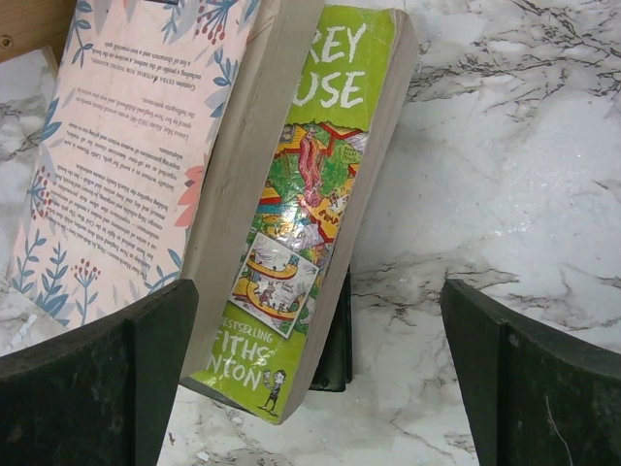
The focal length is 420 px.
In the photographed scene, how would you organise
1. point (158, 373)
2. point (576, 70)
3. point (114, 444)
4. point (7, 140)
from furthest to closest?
point (7, 140) > point (576, 70) > point (158, 373) > point (114, 444)

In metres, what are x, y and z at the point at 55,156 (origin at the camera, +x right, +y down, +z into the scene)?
(-0.134, -0.040, 0.228)

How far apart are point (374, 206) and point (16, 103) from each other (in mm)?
289

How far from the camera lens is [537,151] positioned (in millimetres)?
219

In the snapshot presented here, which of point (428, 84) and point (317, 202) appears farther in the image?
point (428, 84)

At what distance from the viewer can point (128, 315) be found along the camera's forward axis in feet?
0.357

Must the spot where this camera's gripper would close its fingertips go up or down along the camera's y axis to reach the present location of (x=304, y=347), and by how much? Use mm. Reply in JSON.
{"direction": "down", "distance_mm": 34}

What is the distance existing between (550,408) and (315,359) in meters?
0.159

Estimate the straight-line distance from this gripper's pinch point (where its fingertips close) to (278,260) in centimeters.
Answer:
5.7

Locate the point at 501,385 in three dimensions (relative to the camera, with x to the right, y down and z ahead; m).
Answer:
(0.044, 0.035, 0.094)

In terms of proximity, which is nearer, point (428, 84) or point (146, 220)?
point (146, 220)

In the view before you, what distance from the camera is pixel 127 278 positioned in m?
0.197

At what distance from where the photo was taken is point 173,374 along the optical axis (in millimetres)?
129

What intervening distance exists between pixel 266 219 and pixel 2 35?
162 millimetres

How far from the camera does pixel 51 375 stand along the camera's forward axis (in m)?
0.075

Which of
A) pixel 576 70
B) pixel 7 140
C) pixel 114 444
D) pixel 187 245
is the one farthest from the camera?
pixel 7 140

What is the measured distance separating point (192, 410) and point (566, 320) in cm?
23.9

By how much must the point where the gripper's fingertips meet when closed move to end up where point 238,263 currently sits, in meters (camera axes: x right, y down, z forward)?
(-0.038, -0.004, 0.062)

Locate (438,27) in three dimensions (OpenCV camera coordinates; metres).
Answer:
(0.073, -0.117, 0.235)

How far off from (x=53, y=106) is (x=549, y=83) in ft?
0.871

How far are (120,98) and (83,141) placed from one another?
3.2cm

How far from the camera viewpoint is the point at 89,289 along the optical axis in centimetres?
21.0

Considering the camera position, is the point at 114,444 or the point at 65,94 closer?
the point at 114,444

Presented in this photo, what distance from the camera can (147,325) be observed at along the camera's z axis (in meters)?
0.112

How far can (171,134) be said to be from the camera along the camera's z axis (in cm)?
18.7

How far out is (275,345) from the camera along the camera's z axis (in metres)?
0.203

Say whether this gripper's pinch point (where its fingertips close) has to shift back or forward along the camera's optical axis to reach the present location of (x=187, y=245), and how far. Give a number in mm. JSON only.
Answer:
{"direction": "forward", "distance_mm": 32}
